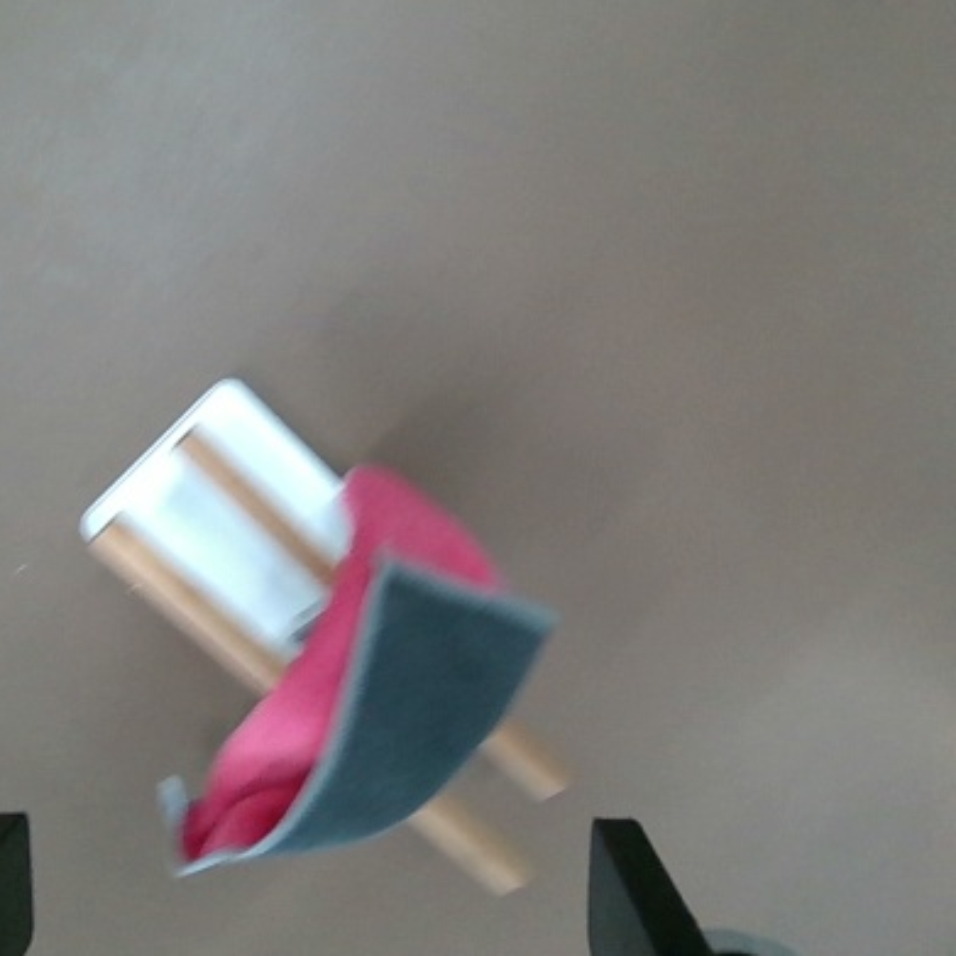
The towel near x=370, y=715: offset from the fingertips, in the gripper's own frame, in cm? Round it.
right by 1 cm, down by 3 cm, forward by 16 cm
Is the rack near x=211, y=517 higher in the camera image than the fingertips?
yes
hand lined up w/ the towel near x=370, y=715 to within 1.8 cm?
no
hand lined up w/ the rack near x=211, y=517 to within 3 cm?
no
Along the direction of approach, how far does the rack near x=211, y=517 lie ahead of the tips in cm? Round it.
32 cm
